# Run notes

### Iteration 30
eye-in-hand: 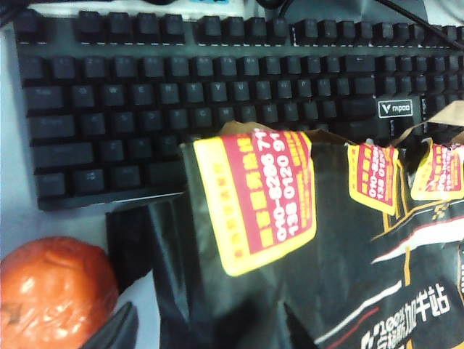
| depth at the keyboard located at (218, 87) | 25.5cm |
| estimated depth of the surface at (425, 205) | 23.2cm |
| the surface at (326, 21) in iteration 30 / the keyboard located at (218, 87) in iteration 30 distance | 11.3cm |

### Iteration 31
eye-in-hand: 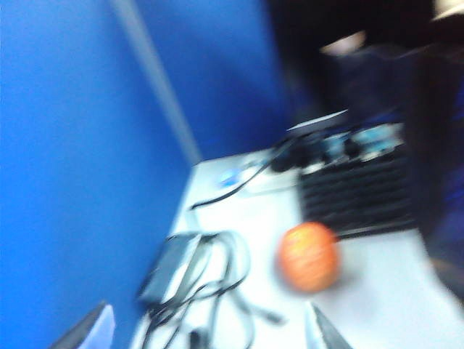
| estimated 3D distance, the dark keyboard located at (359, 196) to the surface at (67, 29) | 43.3cm |
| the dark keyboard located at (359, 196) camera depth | 45.6cm |
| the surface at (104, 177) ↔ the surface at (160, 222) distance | 14.8cm |
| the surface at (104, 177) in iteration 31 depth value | 42.2cm |

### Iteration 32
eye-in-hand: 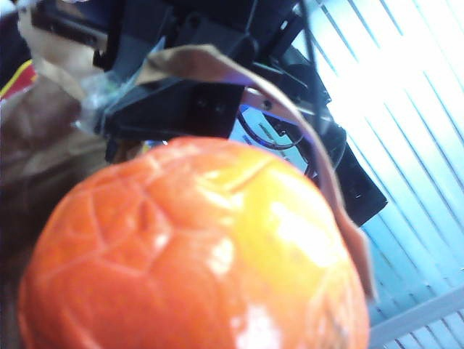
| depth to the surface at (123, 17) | 15.8cm |
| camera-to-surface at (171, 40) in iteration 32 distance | 16.3cm |
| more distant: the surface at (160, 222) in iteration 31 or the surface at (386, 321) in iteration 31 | The surface at (160, 222) in iteration 31 |
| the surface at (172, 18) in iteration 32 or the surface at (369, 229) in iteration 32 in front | The surface at (172, 18) in iteration 32 |
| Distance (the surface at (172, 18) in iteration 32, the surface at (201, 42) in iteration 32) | 2.0cm |
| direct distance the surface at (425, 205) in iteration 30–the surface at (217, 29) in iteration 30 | 19.9cm |
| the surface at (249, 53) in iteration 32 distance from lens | 16.6cm |
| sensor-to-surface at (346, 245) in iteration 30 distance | 16.0cm |
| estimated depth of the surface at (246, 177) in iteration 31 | 59.2cm |
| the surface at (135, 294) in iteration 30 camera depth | 26.1cm |
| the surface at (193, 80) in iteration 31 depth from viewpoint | 64.2cm |
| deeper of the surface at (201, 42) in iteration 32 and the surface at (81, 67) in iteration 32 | The surface at (81, 67) in iteration 32 |
